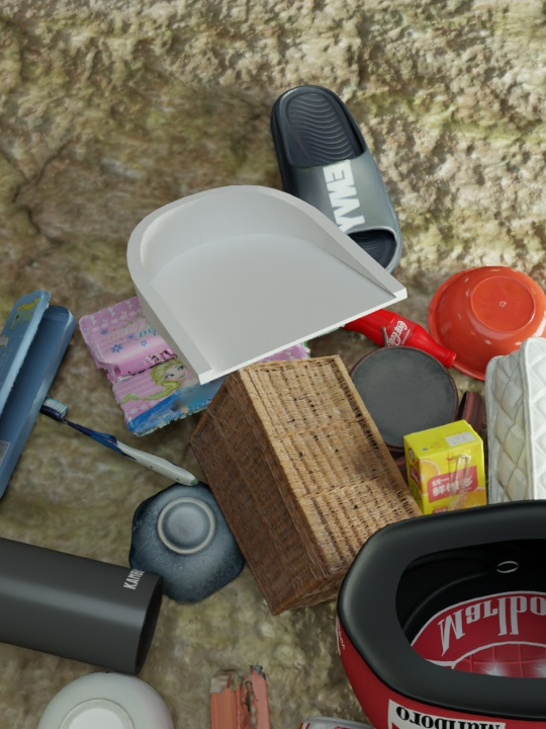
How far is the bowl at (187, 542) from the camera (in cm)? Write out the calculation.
Endpoints: (153, 495), (206, 599)
Actual size ≈ 10.2 cm
Apparent size = √((206 - 153)² + (599 - 495)²) = 117 px
Focal length ≈ 930 px
Distance = focal length × actual size / apparent size = 930 × 10.2 / 117 = 81.1 cm
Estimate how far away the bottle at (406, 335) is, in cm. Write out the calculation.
Endpoints: (359, 318), (454, 362)
Actual size ≈ 10.2 cm
Apparent size = √((454 - 359)² + (362 - 318)²) = 105 px
Distance = focal length × actual size / apparent size = 930 × 10.2 / 105 = 90.3 cm
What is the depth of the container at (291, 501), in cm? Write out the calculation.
Endpoints: (224, 380), (336, 595)
Actual size ≈ 20.5 cm
Apparent size = √((336 - 224)² + (595 - 380)²) = 242 px
Distance = focal length × actual size / apparent size = 930 × 20.5 / 242 = 78.8 cm
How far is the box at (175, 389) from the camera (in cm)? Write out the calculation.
Endpoints: (129, 430), (303, 343)
Actual size ≈ 18.3 cm
Apparent size = √((303 - 129)² + (430 - 343)²) = 195 px
Distance = focal length × actual size / apparent size = 930 × 18.3 / 195 = 87.3 cm
